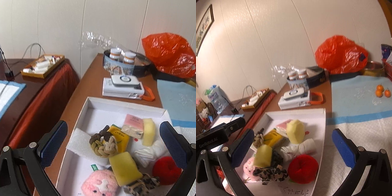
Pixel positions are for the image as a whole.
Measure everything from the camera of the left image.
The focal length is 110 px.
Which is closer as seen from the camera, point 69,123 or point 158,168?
point 158,168

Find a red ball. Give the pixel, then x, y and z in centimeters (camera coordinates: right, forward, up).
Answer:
(166,170), at (12.8, 15.5, -14.8)

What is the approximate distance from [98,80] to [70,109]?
0.645 feet

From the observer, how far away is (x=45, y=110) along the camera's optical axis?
516 millimetres

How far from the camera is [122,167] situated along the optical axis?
15.8 centimetres

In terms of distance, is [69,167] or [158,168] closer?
[158,168]

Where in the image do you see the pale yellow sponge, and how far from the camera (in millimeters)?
(148, 131), 217 millimeters

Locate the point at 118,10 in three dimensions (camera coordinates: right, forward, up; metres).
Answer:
(0.107, 0.513, 0.532)

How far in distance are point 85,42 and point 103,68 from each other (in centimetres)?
22.3

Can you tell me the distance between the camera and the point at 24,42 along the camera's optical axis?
75.0cm

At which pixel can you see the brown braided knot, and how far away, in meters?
(103,144), 0.194 meters

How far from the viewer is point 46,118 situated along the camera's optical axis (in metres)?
0.523

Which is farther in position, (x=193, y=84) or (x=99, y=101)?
(x=193, y=84)

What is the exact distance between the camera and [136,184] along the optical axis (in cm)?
13.4

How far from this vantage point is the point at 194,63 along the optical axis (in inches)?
15.04

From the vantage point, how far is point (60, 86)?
2.194 ft

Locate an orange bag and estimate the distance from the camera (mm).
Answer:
(170,53), 407 mm

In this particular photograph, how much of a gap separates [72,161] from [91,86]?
0.279m

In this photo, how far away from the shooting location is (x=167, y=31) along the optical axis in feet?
1.694

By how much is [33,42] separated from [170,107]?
105.0 cm

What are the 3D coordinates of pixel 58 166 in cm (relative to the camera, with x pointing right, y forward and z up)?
(-9.3, 20.2, -15.1)

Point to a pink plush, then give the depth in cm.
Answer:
[99, 186], 14.7 cm

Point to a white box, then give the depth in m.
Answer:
(124, 104), 0.318 m
